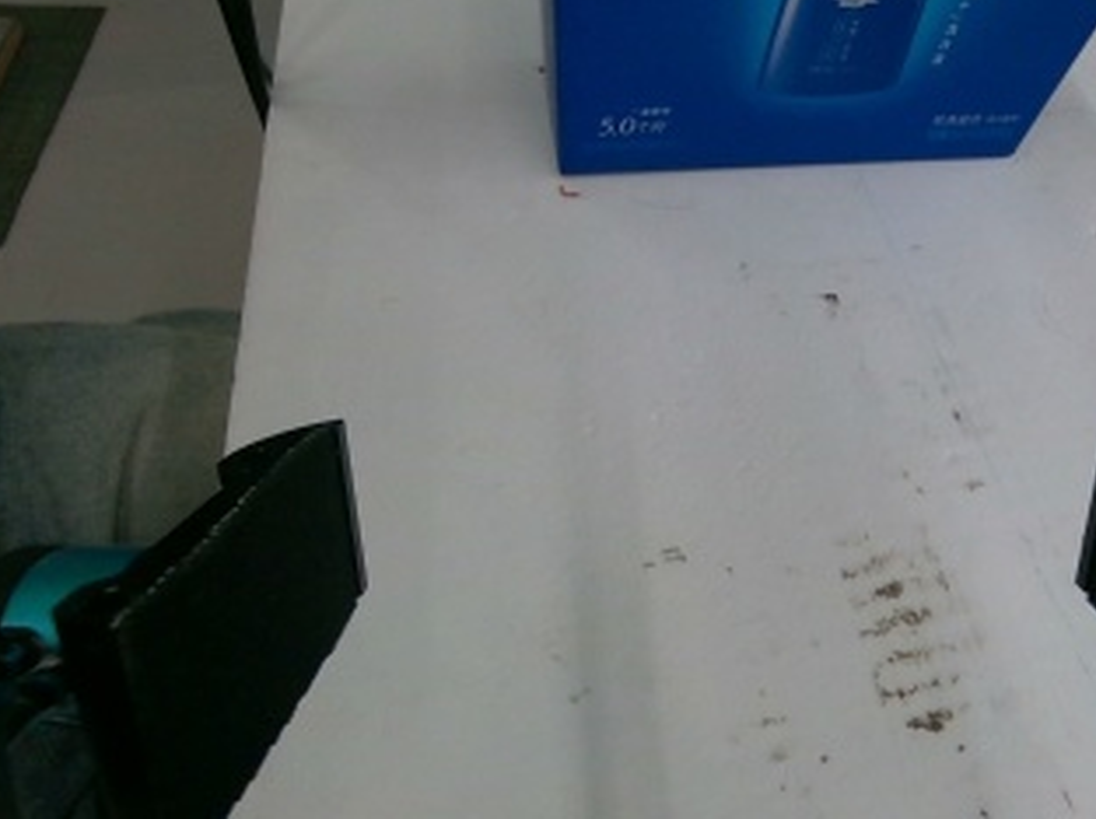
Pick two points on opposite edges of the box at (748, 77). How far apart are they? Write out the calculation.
Real span ≈ 24.3 cm
Opposite edges: (551, 77), (1059, 77)
Span in pixels = 1059 − 551 = 508 px
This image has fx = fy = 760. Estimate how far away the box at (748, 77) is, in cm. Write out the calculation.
Distance = focal length × real span ÷ span in pixels = 760 × 24.3 ÷ 508 = 36.4 cm
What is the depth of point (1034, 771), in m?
0.250
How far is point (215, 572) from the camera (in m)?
0.068
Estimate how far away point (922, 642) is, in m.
0.270
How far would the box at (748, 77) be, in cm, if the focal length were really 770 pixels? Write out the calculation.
Distance = focal length × real span ÷ span in pixels = 770 × 24.3 ÷ 508 = 36.8 cm
